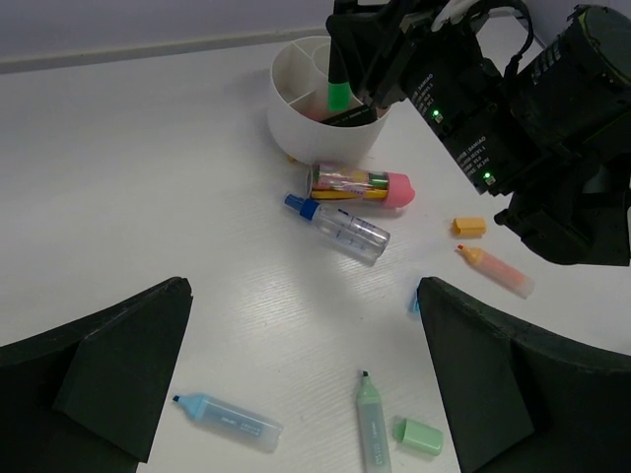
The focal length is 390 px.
Of the blue cap at pixel (306,206) and the light blue marker at pixel (257,431), the fingers are closer to the light blue marker.
The lateral correction needed for the green marker at pixel (373,433) is to the right.
The side of the gripper that the green cap at pixel (417,436) is on is the right.
In the pointing direction, the distance still to close between the jaws and the green marker at pixel (373,433) is 0.2 inches.
The camera is separated from the green cap at pixel (417,436) by 14.3 inches.
